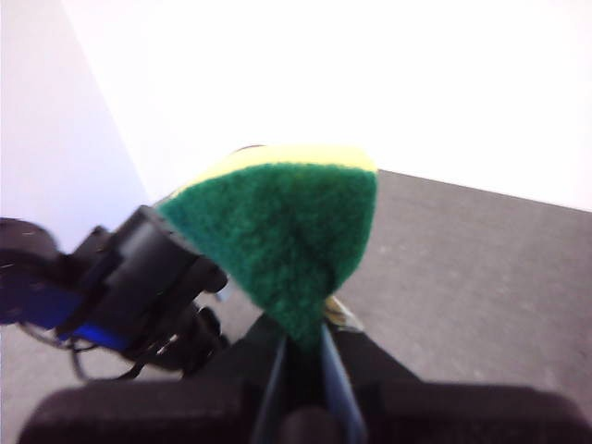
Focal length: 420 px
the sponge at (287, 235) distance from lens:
3.8 inches
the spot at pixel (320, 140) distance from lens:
36.5 inches
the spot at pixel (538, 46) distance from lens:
22.9 inches
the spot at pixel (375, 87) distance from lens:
30.3 inches
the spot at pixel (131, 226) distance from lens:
12.3 inches
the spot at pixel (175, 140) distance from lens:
41.3 inches
